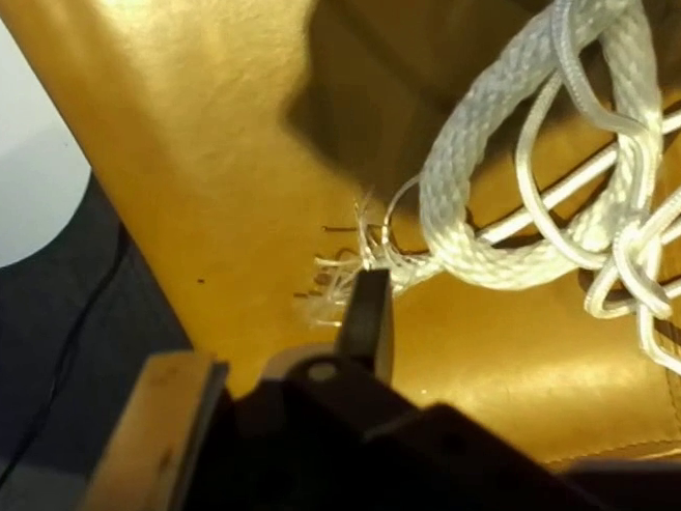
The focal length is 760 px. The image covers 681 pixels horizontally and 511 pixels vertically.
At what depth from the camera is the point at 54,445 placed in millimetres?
1494

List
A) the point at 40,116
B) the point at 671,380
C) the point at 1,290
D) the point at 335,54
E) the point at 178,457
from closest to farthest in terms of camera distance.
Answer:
the point at 178,457, the point at 335,54, the point at 671,380, the point at 40,116, the point at 1,290

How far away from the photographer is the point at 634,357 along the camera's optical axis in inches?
12.64

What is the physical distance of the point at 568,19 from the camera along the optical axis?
0.22 m

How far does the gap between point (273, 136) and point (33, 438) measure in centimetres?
135.5

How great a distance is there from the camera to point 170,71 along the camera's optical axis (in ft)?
0.96

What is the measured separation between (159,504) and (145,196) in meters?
0.24

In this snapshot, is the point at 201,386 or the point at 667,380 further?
the point at 667,380

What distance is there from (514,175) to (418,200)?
4.0 cm

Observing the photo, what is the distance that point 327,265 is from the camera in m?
0.33

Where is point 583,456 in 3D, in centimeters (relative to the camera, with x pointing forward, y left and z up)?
(34.1, -11.1, -9.3)

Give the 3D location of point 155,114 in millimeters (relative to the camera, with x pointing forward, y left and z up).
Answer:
(303, 69, 54)

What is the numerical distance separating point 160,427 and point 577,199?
0.23 metres

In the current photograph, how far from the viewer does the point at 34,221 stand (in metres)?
1.25

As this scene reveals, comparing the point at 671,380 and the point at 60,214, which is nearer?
the point at 671,380

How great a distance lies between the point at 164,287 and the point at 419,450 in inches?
10.55

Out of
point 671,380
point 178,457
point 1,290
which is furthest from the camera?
point 1,290

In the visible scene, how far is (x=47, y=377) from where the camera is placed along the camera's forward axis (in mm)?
1415

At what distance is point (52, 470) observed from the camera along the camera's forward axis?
153.0 cm

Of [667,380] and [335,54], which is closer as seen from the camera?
[335,54]

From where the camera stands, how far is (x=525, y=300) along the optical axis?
31.9 centimetres

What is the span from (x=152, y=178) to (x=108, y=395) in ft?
3.83

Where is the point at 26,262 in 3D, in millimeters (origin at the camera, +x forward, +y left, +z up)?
(1296, 485, -9)
